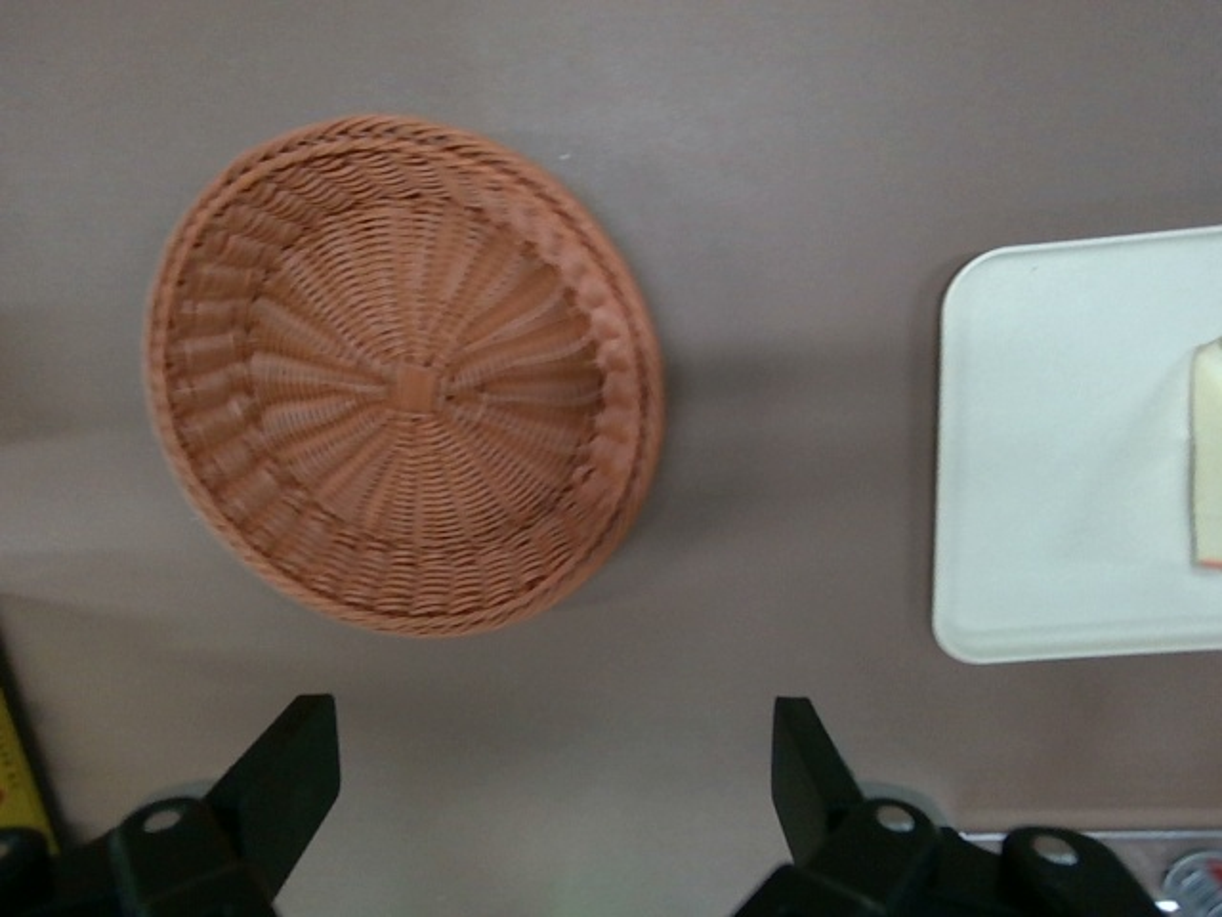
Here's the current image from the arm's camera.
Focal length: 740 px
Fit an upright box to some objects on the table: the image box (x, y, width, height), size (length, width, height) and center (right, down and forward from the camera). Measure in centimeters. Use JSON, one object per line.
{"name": "brown wicker basket", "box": [147, 117, 516, 519], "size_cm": [28.1, 27.9, 6.0], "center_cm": [-11.5, -3.9, 43.6]}

